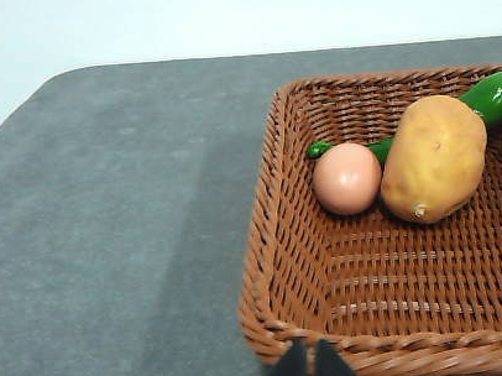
I'd like to know the width of the potato at (x=438, y=153).
A. 86 mm
B. 53 mm
-> B
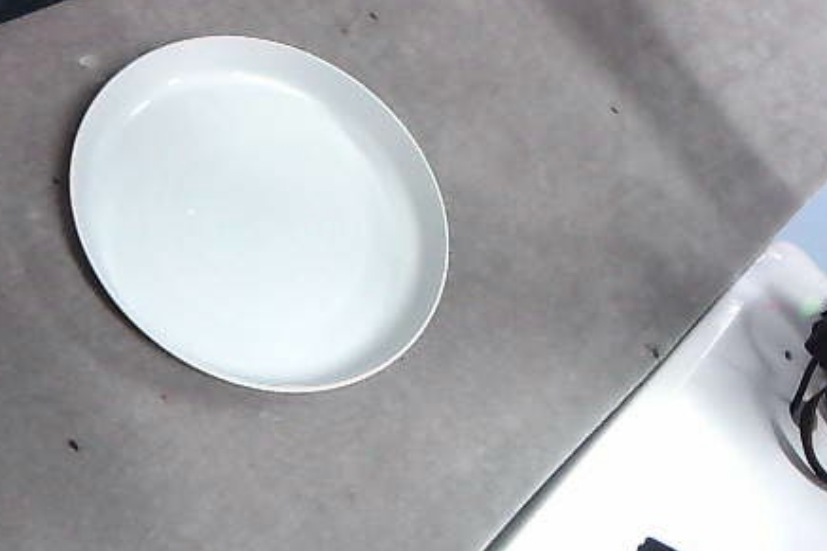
I'd like to know the width of the white-looking plate at (x=260, y=216).
A. 190 mm
B. 436 mm
C. 288 mm
D. 125 mm
-> A
